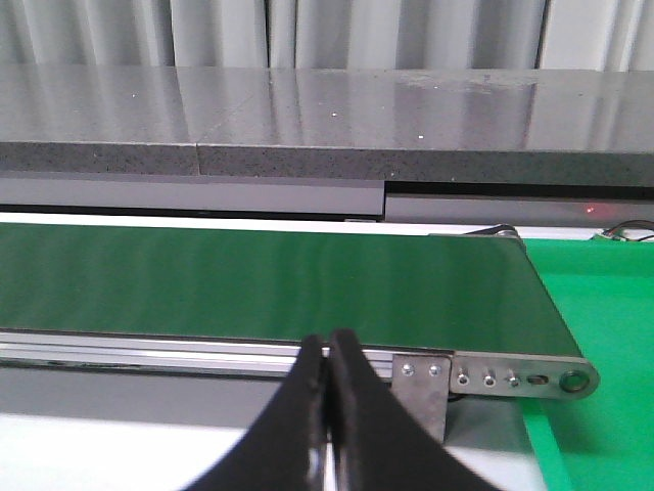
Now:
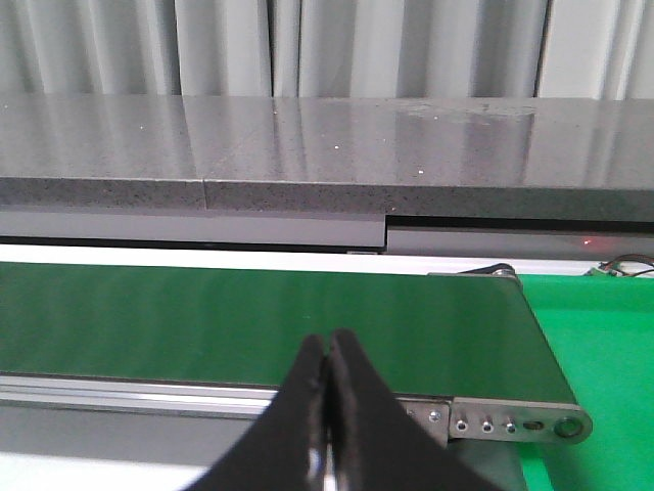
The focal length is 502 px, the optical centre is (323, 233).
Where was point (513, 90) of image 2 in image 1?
[514, 62]
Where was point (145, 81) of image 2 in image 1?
[138, 52]
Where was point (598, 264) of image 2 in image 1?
[601, 230]
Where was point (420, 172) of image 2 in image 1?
[420, 137]
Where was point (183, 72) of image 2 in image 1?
[176, 42]
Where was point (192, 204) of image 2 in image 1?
[185, 169]
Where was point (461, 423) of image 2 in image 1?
[462, 378]
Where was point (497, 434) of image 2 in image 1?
[500, 388]
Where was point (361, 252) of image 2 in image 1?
[358, 219]
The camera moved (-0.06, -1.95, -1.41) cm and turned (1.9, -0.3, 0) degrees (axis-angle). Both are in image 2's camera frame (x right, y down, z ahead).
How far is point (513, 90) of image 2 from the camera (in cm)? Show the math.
Same point in image 1: (514, 62)
Lens distortion: small
Without the rotation = (514, 62) rotated by (-1.9, 0.3, 0) degrees = (515, 80)
Disparity in y = 80 - 90 = -10 px
Pixels from centre = 80 - 233 = -153 px
Depth = (focal length * move down - pixels from centre * move ahead) / disparity = (502 * (-1.95) - (-153) * (-1.41)) / (-10) = (-978.9 - 215.73) / (-10) = -1194.63 / (-10) = 119.5 cm
